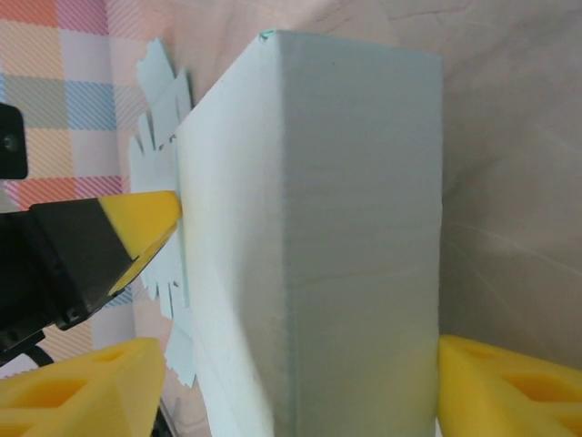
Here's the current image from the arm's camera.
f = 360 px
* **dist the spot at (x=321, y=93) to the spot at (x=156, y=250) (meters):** 0.167
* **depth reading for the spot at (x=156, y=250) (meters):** 0.206
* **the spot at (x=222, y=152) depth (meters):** 0.100
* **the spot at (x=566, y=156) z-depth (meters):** 0.079
